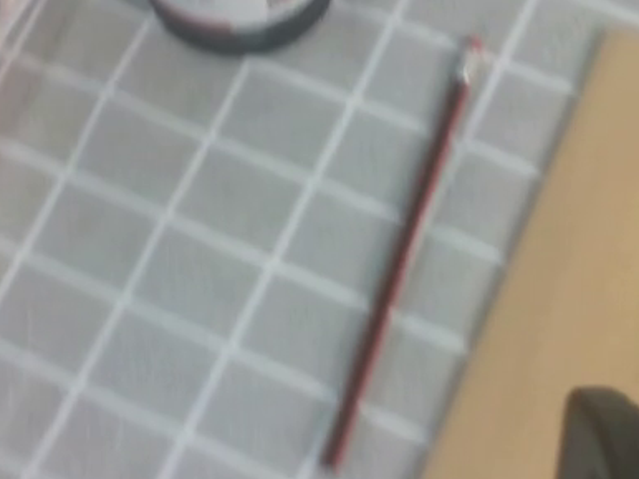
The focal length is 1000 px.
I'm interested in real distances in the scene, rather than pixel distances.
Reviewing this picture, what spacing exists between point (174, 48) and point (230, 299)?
11.2cm

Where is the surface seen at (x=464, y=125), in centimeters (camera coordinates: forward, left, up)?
(41.1, -5.8, 4.6)

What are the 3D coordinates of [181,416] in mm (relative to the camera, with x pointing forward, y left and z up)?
(385, 54, -69)

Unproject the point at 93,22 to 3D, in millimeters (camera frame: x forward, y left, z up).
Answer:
(431, 98, 94)

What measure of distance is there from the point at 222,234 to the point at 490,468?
0.137 m

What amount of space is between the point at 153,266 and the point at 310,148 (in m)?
0.081

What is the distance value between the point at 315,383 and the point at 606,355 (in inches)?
4.26

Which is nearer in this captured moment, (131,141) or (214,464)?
(214,464)

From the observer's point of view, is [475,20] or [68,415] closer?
[68,415]

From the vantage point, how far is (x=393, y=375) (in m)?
0.387

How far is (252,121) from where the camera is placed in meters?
0.416

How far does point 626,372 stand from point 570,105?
0.109 meters

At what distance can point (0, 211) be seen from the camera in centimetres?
41.0

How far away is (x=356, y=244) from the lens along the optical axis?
1.316 feet

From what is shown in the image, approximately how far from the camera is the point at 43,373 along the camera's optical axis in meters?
0.392

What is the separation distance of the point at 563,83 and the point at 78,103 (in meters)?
0.200

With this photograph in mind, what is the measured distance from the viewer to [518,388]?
1.242 ft

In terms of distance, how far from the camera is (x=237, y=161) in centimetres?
41.2

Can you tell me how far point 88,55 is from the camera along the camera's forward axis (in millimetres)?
427

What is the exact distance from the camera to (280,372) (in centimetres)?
38.9
